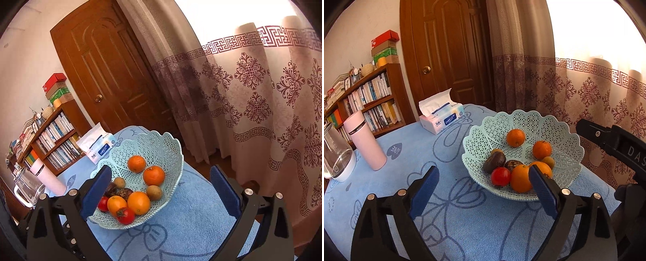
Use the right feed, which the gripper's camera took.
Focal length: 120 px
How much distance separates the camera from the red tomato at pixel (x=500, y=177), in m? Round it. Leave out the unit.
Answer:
0.16
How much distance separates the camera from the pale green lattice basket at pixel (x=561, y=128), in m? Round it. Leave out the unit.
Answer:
0.23
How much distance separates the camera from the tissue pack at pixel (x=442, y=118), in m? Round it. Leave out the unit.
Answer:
0.35
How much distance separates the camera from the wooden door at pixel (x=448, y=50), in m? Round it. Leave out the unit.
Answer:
0.90
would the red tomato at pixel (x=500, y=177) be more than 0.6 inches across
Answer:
yep
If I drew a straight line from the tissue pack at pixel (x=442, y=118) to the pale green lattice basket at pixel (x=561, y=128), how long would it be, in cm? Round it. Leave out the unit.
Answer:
31
